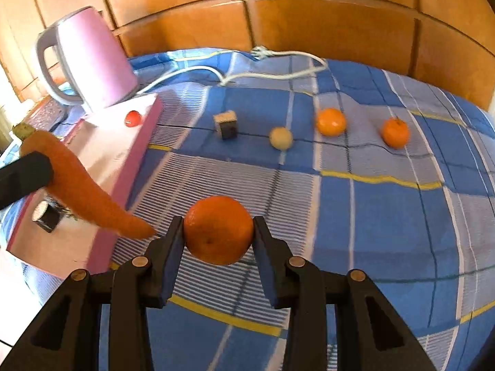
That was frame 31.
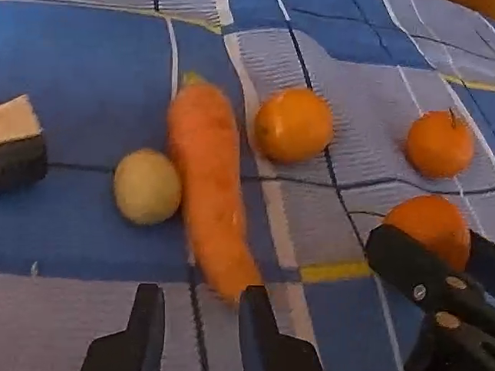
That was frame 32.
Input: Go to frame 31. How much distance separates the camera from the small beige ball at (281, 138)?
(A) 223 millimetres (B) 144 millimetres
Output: A
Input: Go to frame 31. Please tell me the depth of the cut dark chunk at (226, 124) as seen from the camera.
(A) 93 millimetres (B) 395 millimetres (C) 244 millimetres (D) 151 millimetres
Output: C
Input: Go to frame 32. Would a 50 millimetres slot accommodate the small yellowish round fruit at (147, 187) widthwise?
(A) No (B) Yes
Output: B
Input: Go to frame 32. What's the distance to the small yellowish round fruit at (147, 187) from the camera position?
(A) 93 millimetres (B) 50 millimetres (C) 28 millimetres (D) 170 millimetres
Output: D
